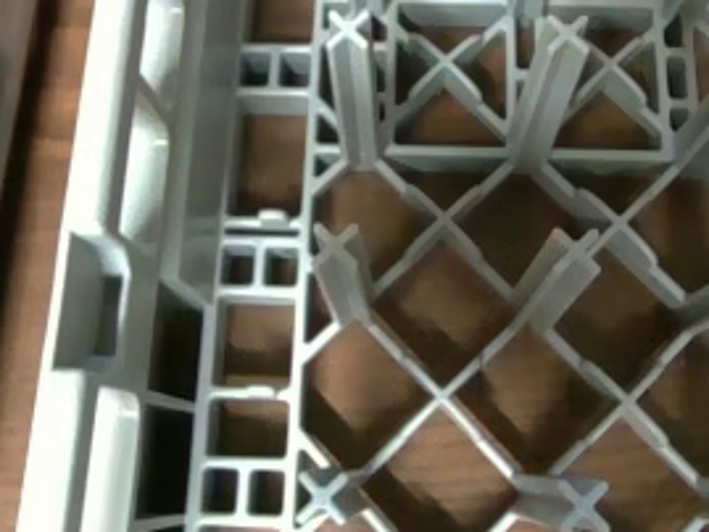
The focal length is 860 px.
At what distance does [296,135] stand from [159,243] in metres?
0.086

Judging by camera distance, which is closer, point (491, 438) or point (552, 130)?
point (552, 130)

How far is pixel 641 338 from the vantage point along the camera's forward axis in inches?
10.63

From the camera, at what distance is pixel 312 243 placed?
0.891ft

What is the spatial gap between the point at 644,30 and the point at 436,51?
3.00 inches

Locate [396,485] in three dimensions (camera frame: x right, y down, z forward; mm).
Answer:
(13, 67, 267)

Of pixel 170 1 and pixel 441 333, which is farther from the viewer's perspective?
pixel 441 333

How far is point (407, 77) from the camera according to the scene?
0.941 feet

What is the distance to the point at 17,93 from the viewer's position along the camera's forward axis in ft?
0.977

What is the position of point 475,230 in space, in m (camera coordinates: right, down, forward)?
(0.040, -0.012, 0.279)

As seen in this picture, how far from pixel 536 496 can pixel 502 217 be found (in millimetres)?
91

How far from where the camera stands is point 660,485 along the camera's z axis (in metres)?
0.261

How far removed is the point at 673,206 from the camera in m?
0.275

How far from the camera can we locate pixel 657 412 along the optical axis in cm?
26.7

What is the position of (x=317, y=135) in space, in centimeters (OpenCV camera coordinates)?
(-1.2, -4.3, 27.9)

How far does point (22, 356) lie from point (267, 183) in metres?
0.098

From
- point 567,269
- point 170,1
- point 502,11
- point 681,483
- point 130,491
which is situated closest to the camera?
point 567,269

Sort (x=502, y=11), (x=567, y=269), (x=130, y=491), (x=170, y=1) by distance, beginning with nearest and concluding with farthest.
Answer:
(x=567, y=269)
(x=130, y=491)
(x=170, y=1)
(x=502, y=11)

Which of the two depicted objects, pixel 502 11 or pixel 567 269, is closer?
pixel 567 269

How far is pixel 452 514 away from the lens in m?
0.265

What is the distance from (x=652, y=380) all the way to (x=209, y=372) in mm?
130

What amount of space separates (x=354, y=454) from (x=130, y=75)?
136 millimetres

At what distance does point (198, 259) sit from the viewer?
0.249m
